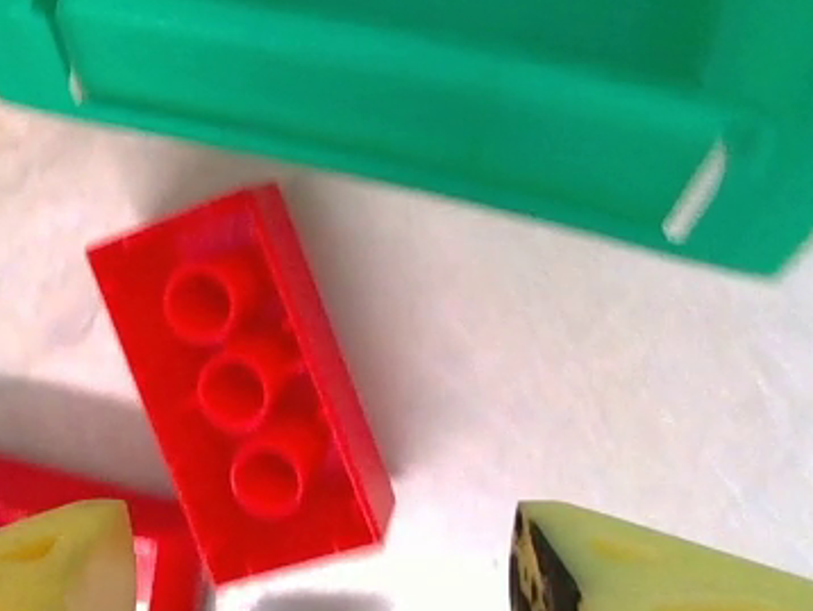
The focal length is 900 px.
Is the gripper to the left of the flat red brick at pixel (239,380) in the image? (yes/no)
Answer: No.
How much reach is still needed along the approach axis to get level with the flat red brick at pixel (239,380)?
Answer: 0.058 m.
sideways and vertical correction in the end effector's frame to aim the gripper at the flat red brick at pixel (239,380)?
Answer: Left by 0.013 m / down by 0.022 m.
